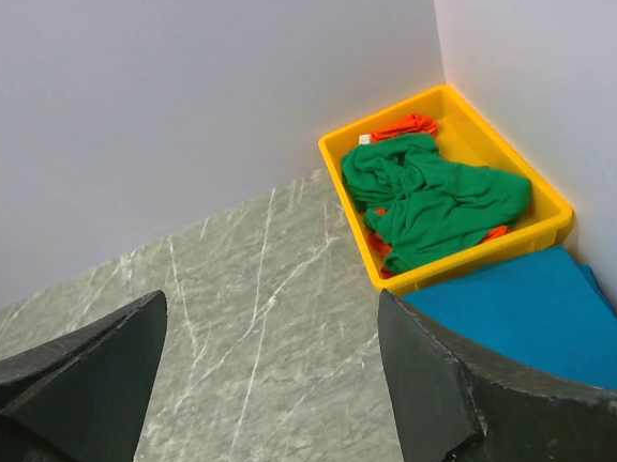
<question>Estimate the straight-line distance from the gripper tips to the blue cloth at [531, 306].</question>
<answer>43.6 cm.</answer>
